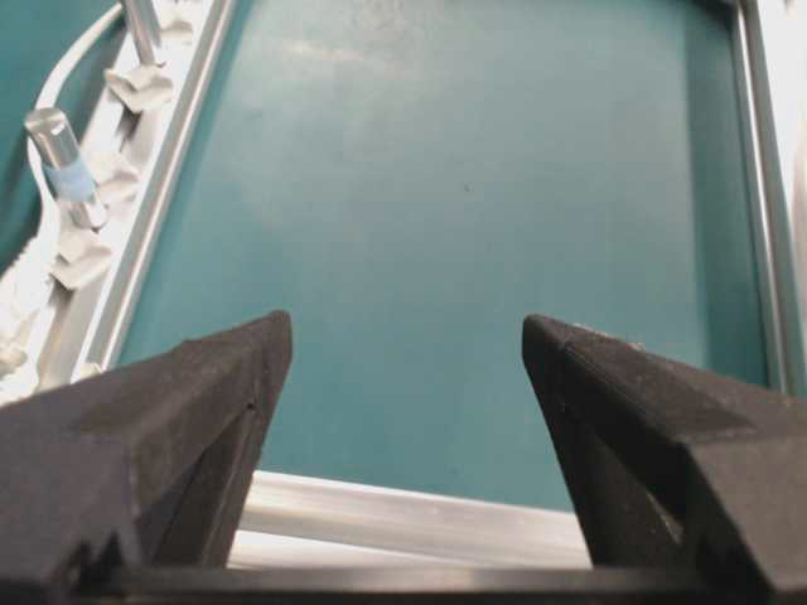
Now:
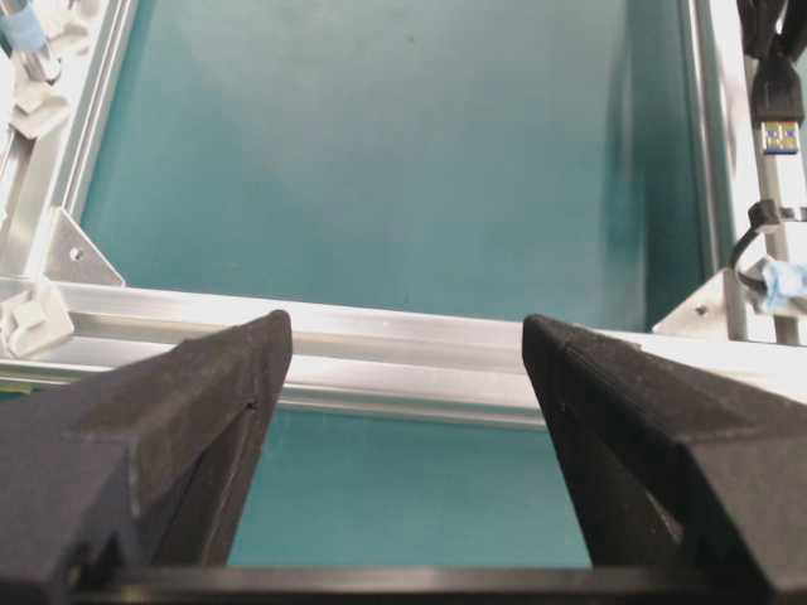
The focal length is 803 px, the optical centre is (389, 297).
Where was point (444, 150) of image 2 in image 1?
[494, 307]
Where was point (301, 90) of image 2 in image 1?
[349, 237]
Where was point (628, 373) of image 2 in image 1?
on the gripper
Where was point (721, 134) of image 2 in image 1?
[789, 305]
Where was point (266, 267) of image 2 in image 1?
[304, 428]
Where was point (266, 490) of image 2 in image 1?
out of view
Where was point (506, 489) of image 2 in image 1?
out of view
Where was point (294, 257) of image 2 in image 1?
[333, 418]
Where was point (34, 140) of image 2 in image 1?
[74, 291]
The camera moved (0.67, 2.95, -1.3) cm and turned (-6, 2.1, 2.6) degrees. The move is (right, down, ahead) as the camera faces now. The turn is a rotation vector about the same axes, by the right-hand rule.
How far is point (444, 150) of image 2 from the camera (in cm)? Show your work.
Same point in image 1: (494, 307)
Lens distortion: small
Without the rotation = (494, 307) rotated by (6, -2.1, -2.6) degrees = (463, 219)
Parallax in y = 219 - 150 = 69 px
Pixels from centre = 219 - 297 = -78 px
Depth = (focal length × move down - pixels from centre × move ahead) / parallax = (803 × 2.95 - (-78) × (-1.3)) / 69 = (2368.85 - 101.4) / 69 = 2267.45 / 69 = 32.9 cm
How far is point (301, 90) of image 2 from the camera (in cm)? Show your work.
Same point in image 1: (349, 237)
Lens distortion: small
Without the rotation = (349, 237) rotated by (6, -2.1, -2.6) degrees = (314, 154)
Parallax in y = 154 - 90 = 64 px
Pixels from centre = 154 - 297 = -143 px
Depth = (focal length × move down - pixels from centre × move ahead) / parallax = (803 × 2.95 - (-143) × (-1.3)) / 64 = (2368.85 - 185.9) / 64 = 2182.95 / 64 = 34.1 cm
